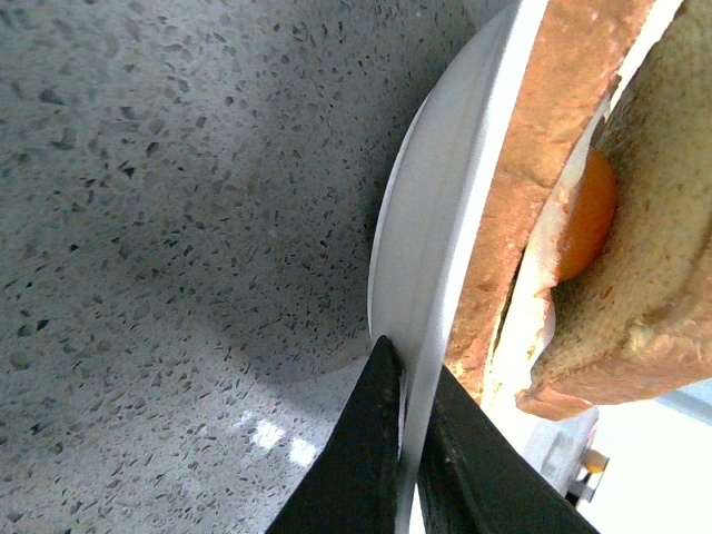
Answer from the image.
<question>Tell me the distance from the viewpoint to the point at <335, 392>. Measure in cm. Reply in plain English.</question>
<answer>The point at <335, 392> appears at a camera distance of 15.9 centimeters.</answer>
<question>How far is the point at <200, 477> from where the picture was taken in cm? Reply in plain English.</question>
<answer>As far as I can tell, the point at <200, 477> is 12.4 centimeters from the camera.</answer>
<question>Looking at this photo, what's the depth of the point at <328, 254> in cm? Reply in plain English.</question>
<answer>From the viewpoint of this photo, the point at <328, 254> is 13.0 centimeters away.</answer>
<question>Please estimate how far the point at <328, 254> lies from the point at <693, 78>. Measure in cm. Reply in plain English.</question>
<answer>The distance of the point at <328, 254> from the point at <693, 78> is about 10.5 centimeters.</answer>
<question>So which is further, the point at <111, 478> or the point at <58, 167>? Reply in plain English.</question>
<answer>Between the point at <111, 478> and the point at <58, 167>, the object deeper in the scene is the point at <111, 478>.</answer>
<question>How far off is the point at <111, 478> from the point at <200, 477> in cm? Reply in plain English.</question>
<answer>The Euclidean distance from the point at <200, 477> to the point at <111, 478> measures 2.8 centimeters.</answer>
